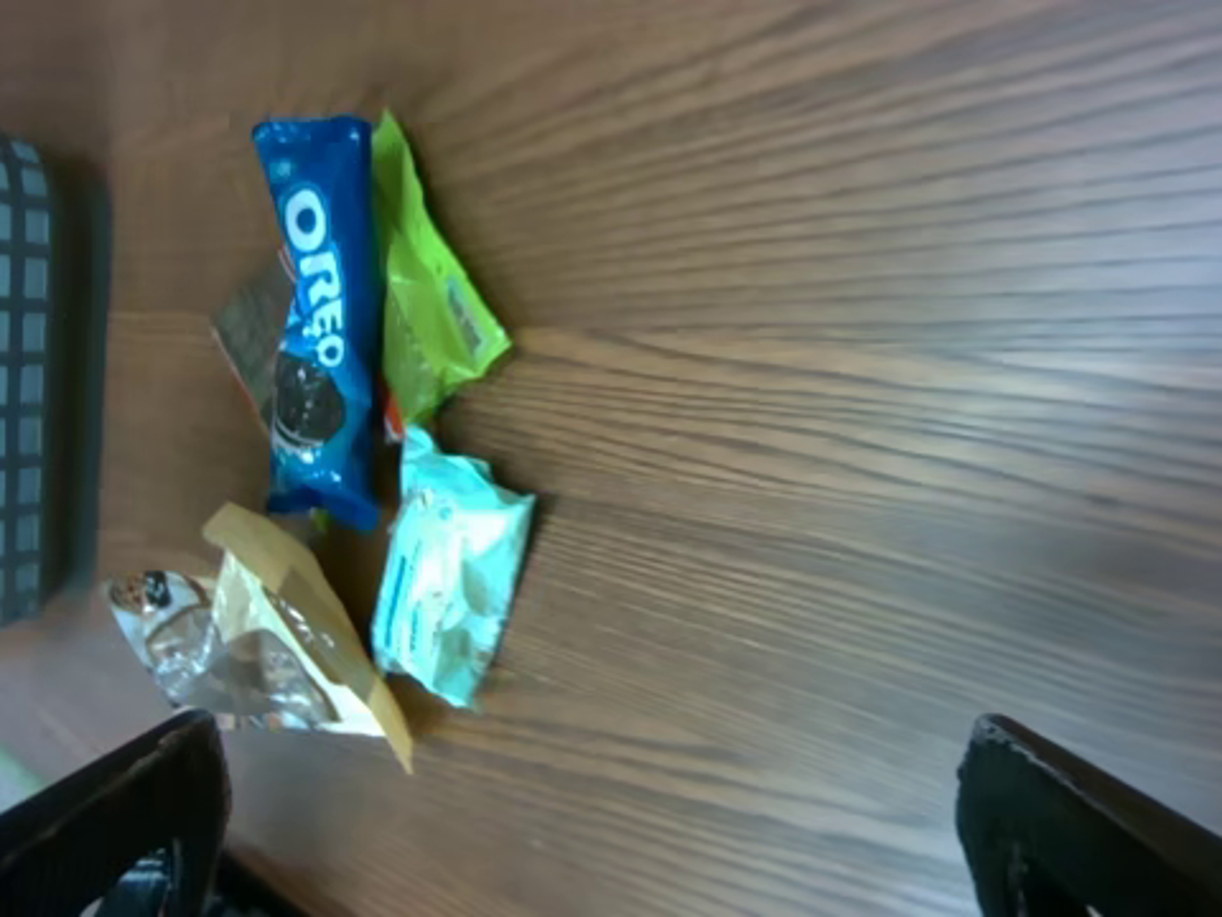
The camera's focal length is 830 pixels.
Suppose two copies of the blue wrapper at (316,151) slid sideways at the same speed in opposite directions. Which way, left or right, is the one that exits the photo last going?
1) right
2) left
1)

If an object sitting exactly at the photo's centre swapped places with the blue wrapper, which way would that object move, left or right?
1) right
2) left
2)

